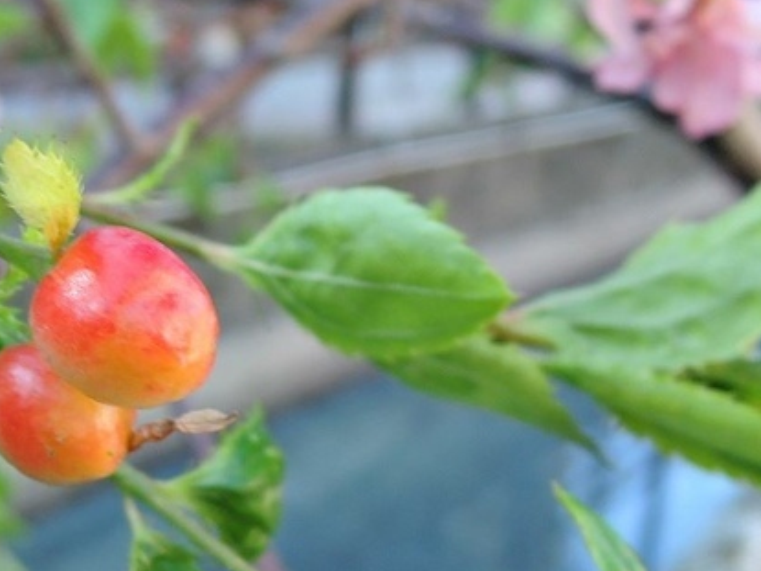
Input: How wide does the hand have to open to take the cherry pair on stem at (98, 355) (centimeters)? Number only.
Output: 1.1
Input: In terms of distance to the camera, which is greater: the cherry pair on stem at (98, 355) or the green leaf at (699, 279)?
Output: green leaf
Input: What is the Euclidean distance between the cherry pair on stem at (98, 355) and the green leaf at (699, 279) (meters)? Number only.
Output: 0.067
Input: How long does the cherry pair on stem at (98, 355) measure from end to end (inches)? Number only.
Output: 0.7
